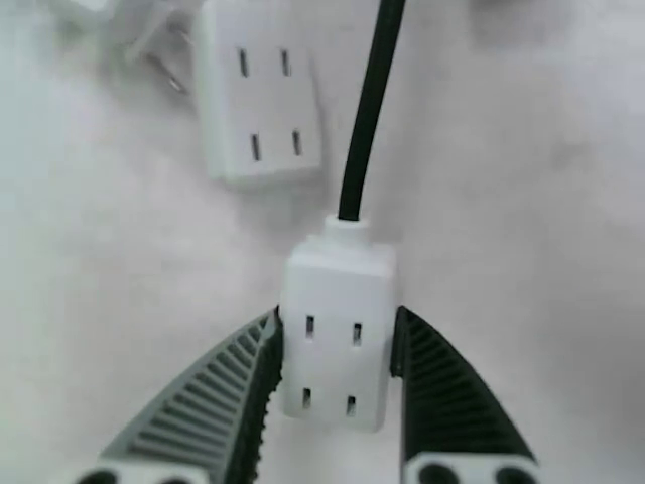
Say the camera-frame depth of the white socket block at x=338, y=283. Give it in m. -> Depth: 0.107 m.
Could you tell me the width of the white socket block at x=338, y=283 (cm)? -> Maybe 2.8 cm.
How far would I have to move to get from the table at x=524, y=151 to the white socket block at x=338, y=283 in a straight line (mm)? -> roughly 72 mm
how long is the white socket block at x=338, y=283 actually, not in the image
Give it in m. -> close to 0.051 m
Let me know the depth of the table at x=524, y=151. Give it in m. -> Its depth is about 0.134 m.
